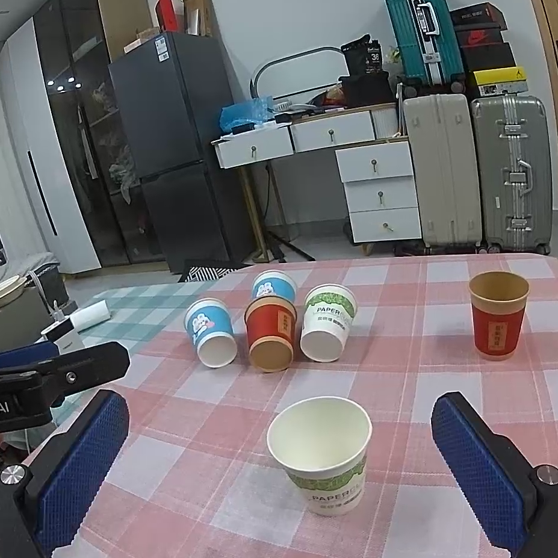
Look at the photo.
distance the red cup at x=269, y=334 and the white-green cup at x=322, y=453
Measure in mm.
roughly 196 mm
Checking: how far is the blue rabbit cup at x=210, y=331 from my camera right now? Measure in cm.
roughly 48.7 cm
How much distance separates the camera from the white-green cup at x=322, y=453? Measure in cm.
roughly 28.0 cm
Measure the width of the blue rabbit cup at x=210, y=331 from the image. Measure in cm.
roughly 6.1 cm
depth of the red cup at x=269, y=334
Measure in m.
roughly 0.453 m
